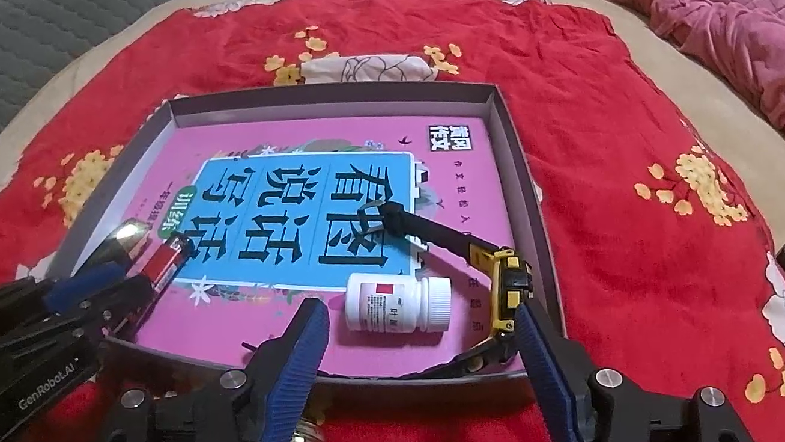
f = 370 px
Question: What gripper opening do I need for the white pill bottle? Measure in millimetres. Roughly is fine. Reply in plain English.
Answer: roughly 27 mm

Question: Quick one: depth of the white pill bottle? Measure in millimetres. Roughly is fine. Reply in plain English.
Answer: 155 mm.

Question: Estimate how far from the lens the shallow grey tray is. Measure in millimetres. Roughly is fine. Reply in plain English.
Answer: Around 230 mm.

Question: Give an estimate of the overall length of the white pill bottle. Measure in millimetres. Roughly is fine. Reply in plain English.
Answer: Around 46 mm long.

